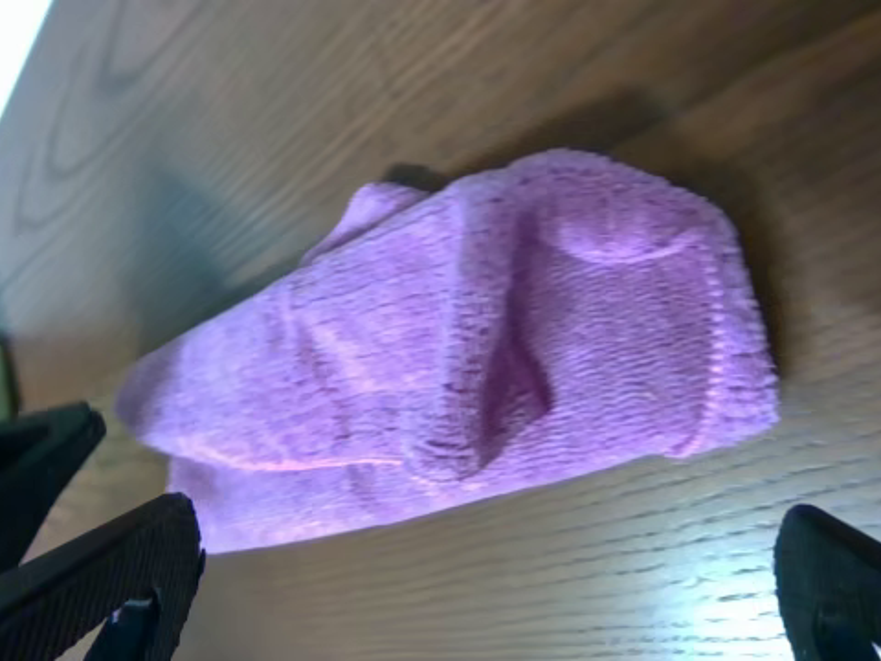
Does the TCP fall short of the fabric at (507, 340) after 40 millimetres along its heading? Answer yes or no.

yes

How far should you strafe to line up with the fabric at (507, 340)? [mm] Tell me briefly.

For the fabric at (507, 340): 6 millimetres to the right.

